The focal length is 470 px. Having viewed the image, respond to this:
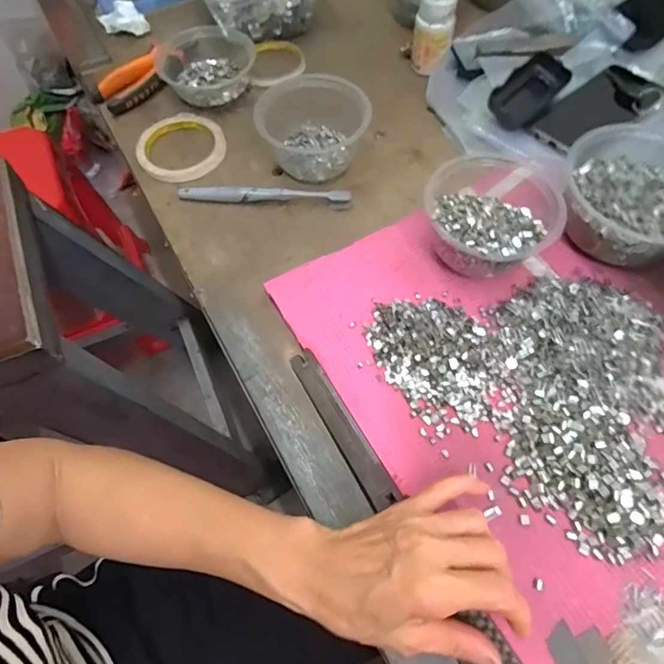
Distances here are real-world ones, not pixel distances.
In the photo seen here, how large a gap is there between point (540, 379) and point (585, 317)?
0.221 ft

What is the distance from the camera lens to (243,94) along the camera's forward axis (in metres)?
0.560

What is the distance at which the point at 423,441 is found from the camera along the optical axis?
0.369 meters

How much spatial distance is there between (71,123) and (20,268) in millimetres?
1124

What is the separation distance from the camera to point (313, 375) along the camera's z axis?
0.390m

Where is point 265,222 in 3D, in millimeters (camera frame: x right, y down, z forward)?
(-68, -111, 481)

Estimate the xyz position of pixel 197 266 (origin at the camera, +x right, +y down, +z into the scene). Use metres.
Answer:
(-0.131, -0.064, 0.460)

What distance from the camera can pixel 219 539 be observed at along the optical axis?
0.985ft

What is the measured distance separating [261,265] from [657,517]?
37.8 centimetres

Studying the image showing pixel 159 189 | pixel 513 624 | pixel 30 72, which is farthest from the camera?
pixel 30 72

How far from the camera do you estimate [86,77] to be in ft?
1.941

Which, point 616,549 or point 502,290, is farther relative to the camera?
point 502,290

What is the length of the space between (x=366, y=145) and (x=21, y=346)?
418 mm

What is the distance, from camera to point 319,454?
0.375 metres

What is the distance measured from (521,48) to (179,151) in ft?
1.421

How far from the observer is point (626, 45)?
0.573 metres

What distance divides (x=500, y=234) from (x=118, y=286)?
2.363 feet

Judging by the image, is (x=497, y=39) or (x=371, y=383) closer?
(x=371, y=383)

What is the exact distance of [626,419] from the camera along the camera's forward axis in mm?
368

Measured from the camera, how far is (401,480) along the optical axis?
355mm

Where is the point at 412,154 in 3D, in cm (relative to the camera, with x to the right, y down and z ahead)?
(9.0, -19.7, 52.6)

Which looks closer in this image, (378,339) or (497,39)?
(378,339)

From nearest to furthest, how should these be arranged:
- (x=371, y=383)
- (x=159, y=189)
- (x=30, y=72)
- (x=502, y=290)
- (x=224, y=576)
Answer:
(x=224, y=576) < (x=371, y=383) < (x=502, y=290) < (x=159, y=189) < (x=30, y=72)
